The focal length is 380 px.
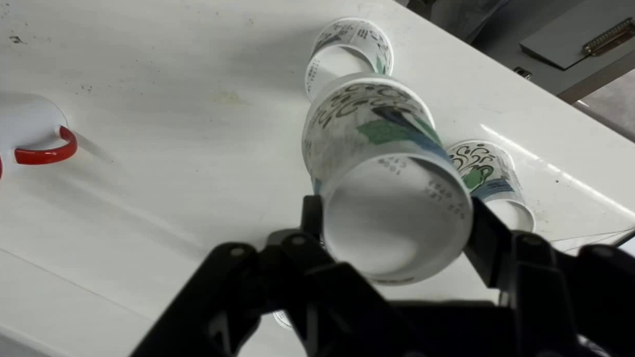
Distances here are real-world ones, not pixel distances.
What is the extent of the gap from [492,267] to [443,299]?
429mm

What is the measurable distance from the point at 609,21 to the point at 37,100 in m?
0.700

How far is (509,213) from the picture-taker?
332mm

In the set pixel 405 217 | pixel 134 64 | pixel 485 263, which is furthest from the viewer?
pixel 134 64

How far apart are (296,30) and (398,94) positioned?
21.1 centimetres

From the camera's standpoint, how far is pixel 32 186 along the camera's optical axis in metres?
0.543

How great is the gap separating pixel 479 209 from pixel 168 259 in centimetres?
51.5

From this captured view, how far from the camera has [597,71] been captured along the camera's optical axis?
0.416m

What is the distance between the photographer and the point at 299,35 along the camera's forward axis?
402 millimetres

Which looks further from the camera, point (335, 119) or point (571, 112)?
point (571, 112)

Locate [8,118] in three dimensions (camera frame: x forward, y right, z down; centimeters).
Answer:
(41.7, -33.7, -6.5)

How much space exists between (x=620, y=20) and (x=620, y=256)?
46.5 cm

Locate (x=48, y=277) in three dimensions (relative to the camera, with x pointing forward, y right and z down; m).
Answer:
(0.609, -0.430, 0.159)

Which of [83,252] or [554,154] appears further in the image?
[83,252]

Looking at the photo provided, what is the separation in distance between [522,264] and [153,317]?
64.7 cm

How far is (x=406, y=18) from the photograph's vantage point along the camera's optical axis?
381 millimetres

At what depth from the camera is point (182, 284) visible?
582mm

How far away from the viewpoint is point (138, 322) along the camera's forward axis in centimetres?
61.5

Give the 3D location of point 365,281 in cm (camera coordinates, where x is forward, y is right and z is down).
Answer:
(9.6, 1.2, 2.6)

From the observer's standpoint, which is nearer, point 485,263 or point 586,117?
point 485,263

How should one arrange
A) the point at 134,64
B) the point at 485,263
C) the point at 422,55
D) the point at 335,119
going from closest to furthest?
the point at 485,263 → the point at 335,119 → the point at 422,55 → the point at 134,64

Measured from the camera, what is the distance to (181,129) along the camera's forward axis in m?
0.469

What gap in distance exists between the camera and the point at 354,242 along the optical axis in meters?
0.173
